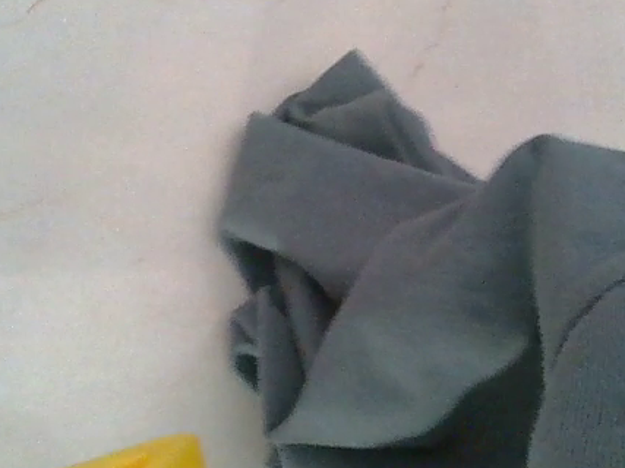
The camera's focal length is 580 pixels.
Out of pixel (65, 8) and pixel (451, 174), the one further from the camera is pixel (451, 174).
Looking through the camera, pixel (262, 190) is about 248 mm away.
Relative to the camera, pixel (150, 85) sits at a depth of 260 mm.
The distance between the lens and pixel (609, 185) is 121 mm.
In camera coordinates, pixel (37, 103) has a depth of 236 mm.
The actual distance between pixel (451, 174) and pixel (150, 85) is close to 156 mm.
